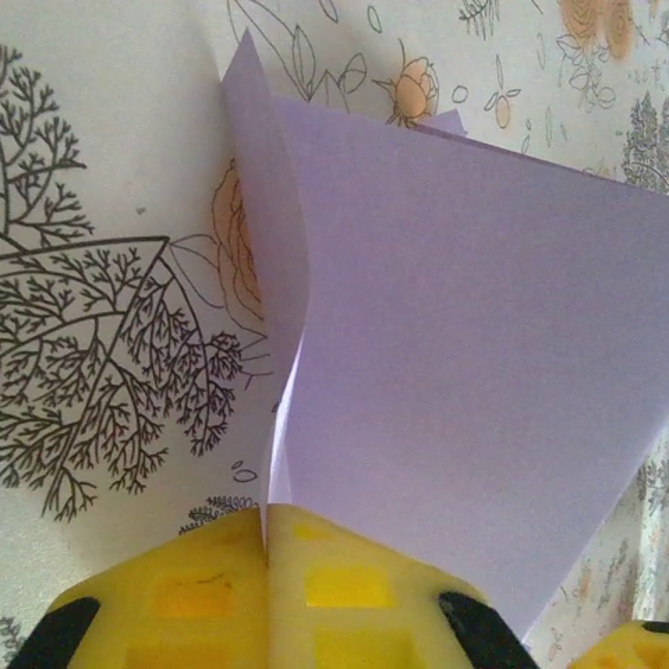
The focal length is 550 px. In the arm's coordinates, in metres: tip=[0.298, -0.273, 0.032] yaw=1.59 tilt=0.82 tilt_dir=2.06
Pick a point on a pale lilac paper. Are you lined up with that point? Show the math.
Pale lilac paper: at (496, 312)
Going straight down, the gripper lands at: (213, 507)
Error right in the image ≈ 0.044 m
Error up in the image ≈ 0.036 m
Image right, in the arm's axes = (cos(yaw), sin(yaw)) = (cos(1.59), sin(1.59)) = (-0.019, 1.000)
Image up, in the arm's axes = (-sin(yaw), cos(yaw)) = (-1.000, -0.019)
Move = error right × image right + error up × image up = 0.044 × (-0.019, 1.000) + 0.036 × (-1.000, -0.019) = (-0.037, 0.043) m
Target = tip + move = (0.298, -0.273) + (-0.037, 0.043) = (0.261, -0.230) m
Length of the move = √((-0.037)² + 0.043²) = 0.057 m
Lined up (within 0.02 m)? 0.057 ≥ 0.02, so no
